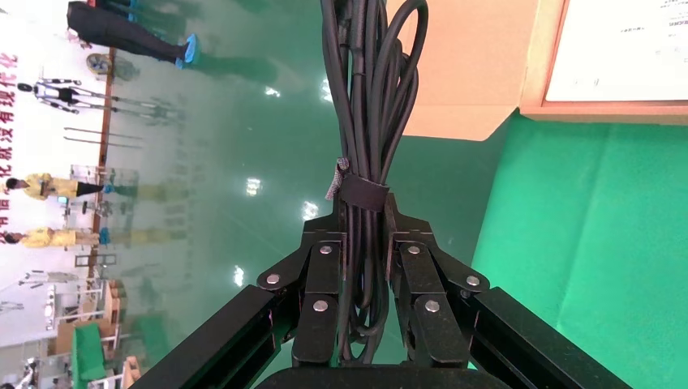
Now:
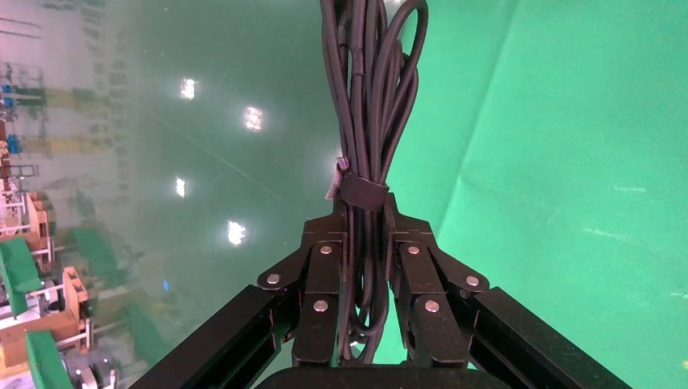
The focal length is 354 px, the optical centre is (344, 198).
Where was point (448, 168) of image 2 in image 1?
[543, 308]
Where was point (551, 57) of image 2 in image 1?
[635, 220]
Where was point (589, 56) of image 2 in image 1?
[673, 221]
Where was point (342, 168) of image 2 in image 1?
on the gripper
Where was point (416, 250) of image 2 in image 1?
on the gripper
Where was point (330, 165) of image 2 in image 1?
hidden
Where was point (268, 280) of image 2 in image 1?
on the gripper
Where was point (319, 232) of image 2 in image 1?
on the gripper
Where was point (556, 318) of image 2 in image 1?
out of view
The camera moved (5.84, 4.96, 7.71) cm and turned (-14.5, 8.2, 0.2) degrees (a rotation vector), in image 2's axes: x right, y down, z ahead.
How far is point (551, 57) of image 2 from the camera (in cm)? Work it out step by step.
Match in image 1: (635, 220)
Lens distortion: small
Corrected for the turn = (635, 220) rotated by (14.5, -8.2, -0.2) degrees = (562, 131)
Shift in y = 131 − 57 = 74 px
Pixels from centre = 131 − 198 = -67 px
Depth = (focal length × move down − pixels from centre × move ahead) / shift = (354 × 4.96 − (-67) × 7.71) / 74 = (1755.84 − (-516.57)) / 74 = 2272.41 / 74 = 30.7 cm
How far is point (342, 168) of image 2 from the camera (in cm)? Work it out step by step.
Match in image 1: it moves with the camera, so can't triangulate
Depth ≈ 14.9 cm
